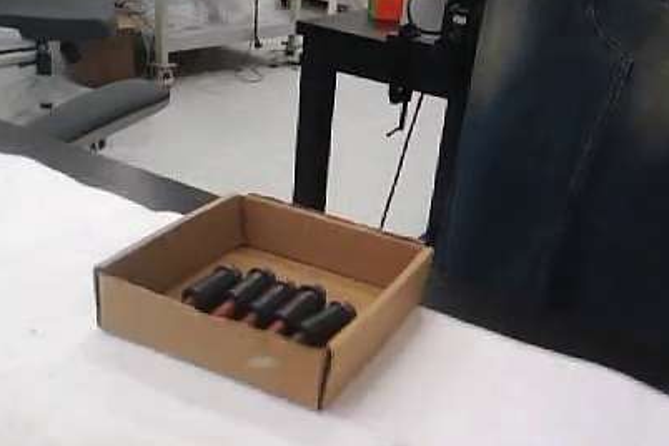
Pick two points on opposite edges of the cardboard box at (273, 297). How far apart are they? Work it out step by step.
Actual size ≈ 17.0 cm
Opposite edges: (124, 251), (392, 334)
Apparent size = sqrt((392 - 124)^2 + (334 - 251)^2) = 281 px
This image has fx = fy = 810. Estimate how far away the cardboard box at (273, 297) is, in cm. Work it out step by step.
Distance = focal length * actual size / apparent size = 810 * 17.0 / 281 = 49.0 cm
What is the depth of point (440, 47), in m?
1.303
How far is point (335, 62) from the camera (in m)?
1.411
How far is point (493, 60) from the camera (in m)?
1.031
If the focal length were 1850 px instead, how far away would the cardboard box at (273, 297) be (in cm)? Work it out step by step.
Distance = focal length * actual size / apparent size = 1850 * 17.0 / 281 = 111.9 cm
